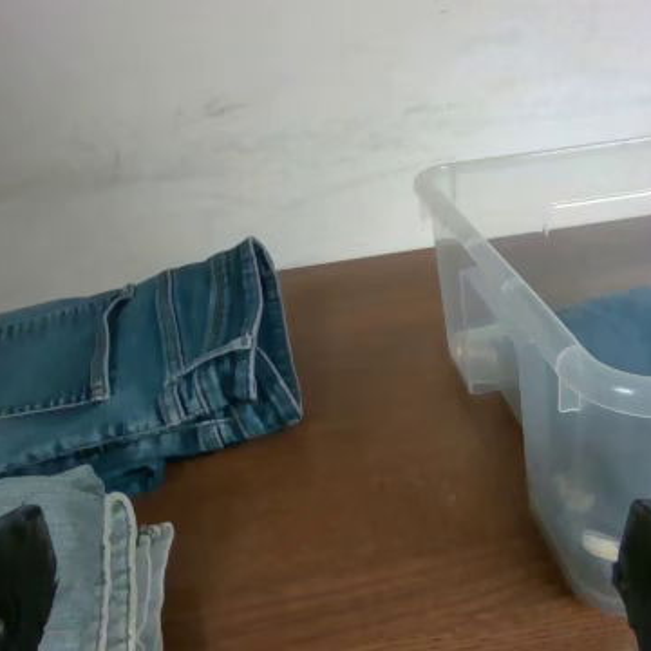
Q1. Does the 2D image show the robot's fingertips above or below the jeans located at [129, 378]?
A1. The robot's fingertips appear below the jeans located at [129, 378] in the 2D image.

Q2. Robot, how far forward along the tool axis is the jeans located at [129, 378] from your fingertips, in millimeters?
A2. Around 281 millimeters to go.

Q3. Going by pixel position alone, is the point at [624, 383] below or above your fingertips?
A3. In the 2D image, the point at [624, 383] is above the fingertips.

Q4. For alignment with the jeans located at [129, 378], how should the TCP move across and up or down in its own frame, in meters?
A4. In gripper coordinates, pointing the fingers straight at the jeans located at [129, 378] calls for a shift of 0.150 meters left and 0.141 meters down.

